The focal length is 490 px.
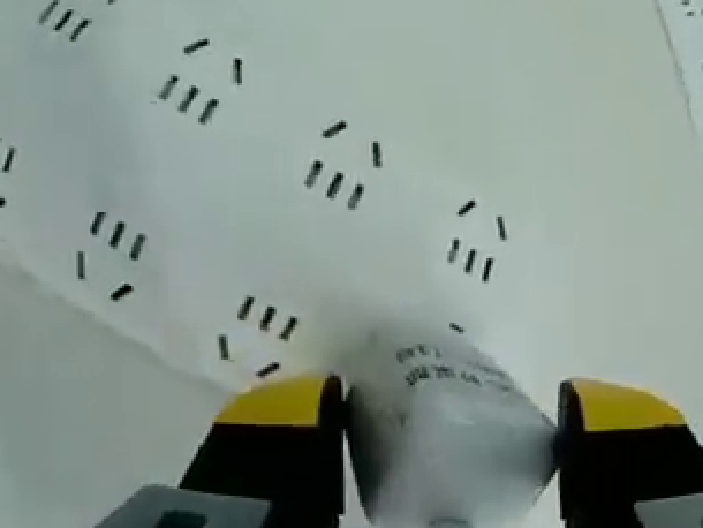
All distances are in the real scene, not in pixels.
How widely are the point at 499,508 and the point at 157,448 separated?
0.116m

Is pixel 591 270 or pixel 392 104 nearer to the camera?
pixel 392 104

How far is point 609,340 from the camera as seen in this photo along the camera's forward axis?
0.193m

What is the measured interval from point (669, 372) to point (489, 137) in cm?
15.9

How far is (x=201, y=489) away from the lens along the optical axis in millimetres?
75

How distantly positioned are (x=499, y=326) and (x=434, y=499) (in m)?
0.096

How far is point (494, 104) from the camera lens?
166 mm

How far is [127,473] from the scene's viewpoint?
0.498 ft

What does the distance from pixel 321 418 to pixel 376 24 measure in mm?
126

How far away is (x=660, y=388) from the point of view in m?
0.207

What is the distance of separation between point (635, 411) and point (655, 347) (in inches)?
5.79

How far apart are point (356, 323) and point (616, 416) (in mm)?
89

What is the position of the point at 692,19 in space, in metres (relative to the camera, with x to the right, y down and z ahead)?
(0.179, -0.127, 0.187)

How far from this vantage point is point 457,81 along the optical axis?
0.529 feet

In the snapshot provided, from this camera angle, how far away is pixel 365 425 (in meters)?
0.105

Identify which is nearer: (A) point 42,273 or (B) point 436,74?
(A) point 42,273

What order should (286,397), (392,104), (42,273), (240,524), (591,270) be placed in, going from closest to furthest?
(240,524)
(286,397)
(42,273)
(392,104)
(591,270)

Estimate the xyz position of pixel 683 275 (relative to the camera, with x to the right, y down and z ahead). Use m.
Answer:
(0.163, 0.012, 0.203)

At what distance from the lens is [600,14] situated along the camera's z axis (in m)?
0.173

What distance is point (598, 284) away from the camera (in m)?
0.188

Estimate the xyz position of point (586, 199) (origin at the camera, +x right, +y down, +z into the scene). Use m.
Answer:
(0.096, -0.025, 0.181)

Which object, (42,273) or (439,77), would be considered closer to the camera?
(42,273)

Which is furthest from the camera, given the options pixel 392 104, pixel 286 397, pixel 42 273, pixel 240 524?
pixel 392 104
